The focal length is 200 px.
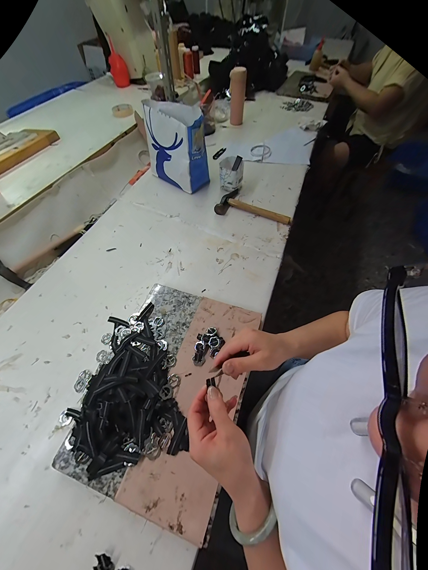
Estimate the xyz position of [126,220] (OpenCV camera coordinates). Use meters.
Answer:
(-0.291, -0.213, 0.678)

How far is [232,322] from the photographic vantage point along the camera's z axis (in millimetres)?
470

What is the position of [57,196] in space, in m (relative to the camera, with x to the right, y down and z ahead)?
(-0.496, -0.278, 0.646)

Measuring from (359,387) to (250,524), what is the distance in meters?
0.21

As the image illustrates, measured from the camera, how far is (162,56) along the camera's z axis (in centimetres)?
80.3

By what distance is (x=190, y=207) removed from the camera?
702mm

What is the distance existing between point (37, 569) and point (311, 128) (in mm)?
1527

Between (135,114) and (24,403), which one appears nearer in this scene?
(24,403)

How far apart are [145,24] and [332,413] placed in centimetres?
159.3

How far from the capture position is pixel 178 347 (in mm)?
440

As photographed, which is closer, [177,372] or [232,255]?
[177,372]

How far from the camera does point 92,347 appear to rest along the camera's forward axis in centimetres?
46.8

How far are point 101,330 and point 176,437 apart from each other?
289 millimetres

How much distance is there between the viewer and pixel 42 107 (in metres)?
1.13

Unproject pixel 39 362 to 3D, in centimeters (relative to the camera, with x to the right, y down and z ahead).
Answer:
(-38.2, 17.1, 44.9)

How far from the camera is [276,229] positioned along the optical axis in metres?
0.65

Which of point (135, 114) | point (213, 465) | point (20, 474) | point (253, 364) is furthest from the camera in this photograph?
point (135, 114)

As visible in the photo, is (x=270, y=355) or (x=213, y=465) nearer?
(x=213, y=465)

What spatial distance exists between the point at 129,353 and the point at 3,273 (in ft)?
1.46

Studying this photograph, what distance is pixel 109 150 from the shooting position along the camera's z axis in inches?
29.84

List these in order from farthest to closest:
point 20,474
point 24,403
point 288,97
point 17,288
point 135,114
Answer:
1. point 288,97
2. point 135,114
3. point 17,288
4. point 24,403
5. point 20,474

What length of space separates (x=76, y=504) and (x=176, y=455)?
174 mm

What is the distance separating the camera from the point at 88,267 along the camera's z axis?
22.99 inches
